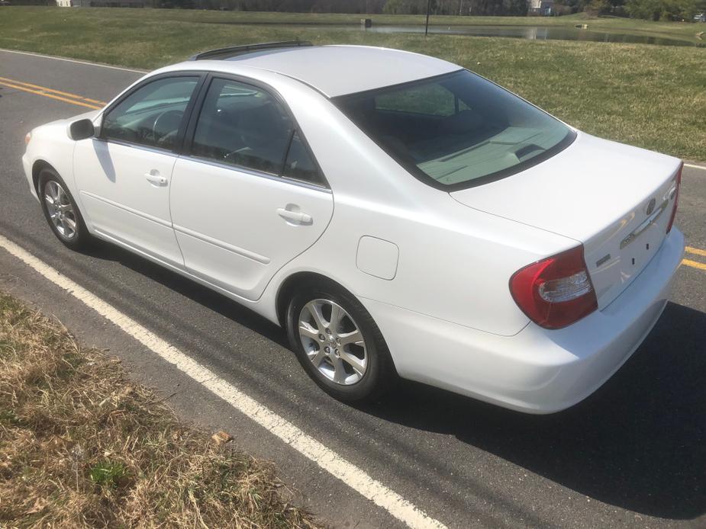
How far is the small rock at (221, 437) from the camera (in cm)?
298.6
